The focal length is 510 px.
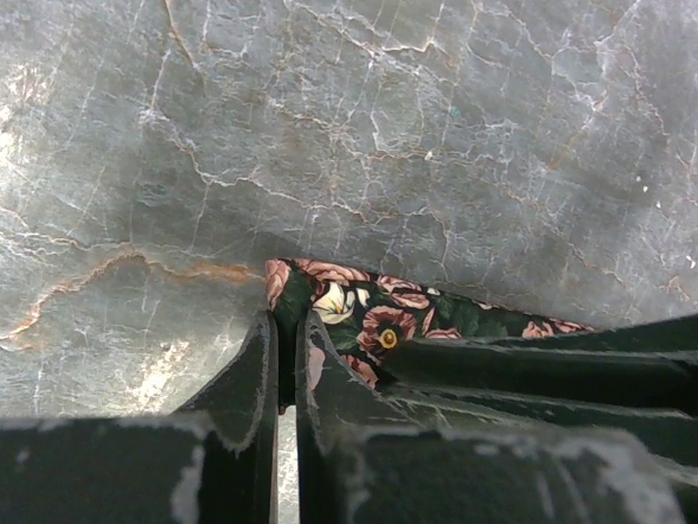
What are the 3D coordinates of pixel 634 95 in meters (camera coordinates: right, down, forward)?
(0.122, -0.072, 0.233)

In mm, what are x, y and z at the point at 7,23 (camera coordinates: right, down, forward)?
(-90, -63, 124)

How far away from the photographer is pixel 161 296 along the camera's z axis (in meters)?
0.160

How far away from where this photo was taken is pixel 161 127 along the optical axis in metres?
0.148

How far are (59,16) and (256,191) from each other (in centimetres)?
7.4

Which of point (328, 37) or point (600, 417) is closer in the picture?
point (600, 417)

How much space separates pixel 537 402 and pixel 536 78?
0.130 meters

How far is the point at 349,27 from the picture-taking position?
16.7 cm

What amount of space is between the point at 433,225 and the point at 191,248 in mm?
92

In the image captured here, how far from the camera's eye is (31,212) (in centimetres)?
13.7

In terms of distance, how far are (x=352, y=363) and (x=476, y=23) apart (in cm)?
12.9

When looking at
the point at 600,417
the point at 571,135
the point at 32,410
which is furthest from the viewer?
the point at 571,135

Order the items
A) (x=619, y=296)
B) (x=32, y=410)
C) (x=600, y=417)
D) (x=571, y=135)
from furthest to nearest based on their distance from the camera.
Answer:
1. (x=619, y=296)
2. (x=571, y=135)
3. (x=32, y=410)
4. (x=600, y=417)

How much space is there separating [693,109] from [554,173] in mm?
86

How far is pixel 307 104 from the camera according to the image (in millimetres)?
167

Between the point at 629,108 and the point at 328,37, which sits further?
the point at 629,108

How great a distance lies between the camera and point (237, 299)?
6.77 inches

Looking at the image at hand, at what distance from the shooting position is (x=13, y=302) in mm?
140

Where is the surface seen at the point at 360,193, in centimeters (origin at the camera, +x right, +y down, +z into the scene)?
(0.4, -2.4, 18.4)

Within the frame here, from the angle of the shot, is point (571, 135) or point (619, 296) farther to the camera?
point (619, 296)

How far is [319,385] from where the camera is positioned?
0.090 m

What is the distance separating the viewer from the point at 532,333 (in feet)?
0.668

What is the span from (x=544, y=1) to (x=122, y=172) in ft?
0.547
